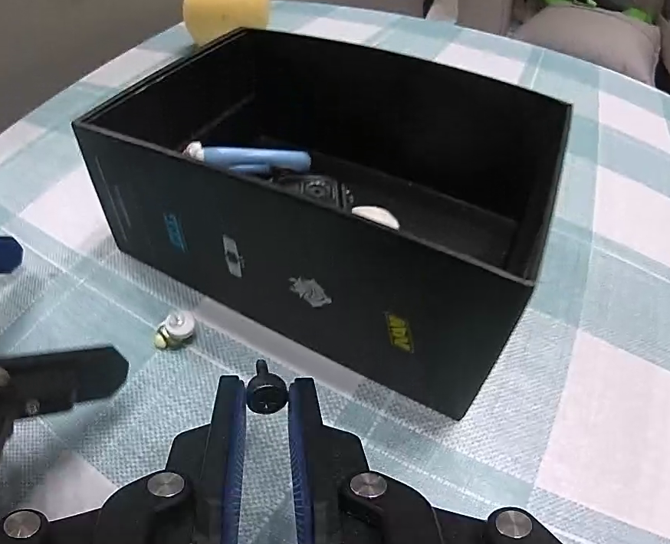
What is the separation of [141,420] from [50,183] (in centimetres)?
18.2

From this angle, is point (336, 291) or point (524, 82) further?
point (524, 82)

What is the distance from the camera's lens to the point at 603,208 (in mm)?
246

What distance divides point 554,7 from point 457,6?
413 millimetres

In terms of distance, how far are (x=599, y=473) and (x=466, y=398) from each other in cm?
6.5

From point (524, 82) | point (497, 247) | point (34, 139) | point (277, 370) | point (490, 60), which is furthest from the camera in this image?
point (490, 60)

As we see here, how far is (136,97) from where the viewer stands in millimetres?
182

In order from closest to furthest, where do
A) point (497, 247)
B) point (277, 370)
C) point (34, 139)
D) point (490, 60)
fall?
1. point (277, 370)
2. point (497, 247)
3. point (34, 139)
4. point (490, 60)

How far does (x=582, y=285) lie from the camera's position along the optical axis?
0.21m

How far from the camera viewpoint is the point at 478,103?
7.78 inches

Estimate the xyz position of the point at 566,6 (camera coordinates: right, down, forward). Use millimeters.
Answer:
(775, -833, 1211)

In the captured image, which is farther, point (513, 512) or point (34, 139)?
point (34, 139)

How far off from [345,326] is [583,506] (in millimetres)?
110

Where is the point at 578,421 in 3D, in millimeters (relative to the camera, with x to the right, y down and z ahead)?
(96, 57, 160)

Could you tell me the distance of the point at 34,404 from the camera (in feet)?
0.34

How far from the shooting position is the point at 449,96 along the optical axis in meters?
0.20

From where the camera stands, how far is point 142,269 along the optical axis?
0.20m

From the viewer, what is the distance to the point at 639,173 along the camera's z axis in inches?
10.89

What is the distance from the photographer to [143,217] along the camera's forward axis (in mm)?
177

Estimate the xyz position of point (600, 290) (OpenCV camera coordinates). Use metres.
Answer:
(0.130, 0.009, 0.205)

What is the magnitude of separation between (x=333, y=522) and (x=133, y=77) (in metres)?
0.39

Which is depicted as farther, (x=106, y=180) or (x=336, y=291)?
(x=106, y=180)

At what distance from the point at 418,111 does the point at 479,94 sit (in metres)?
0.03
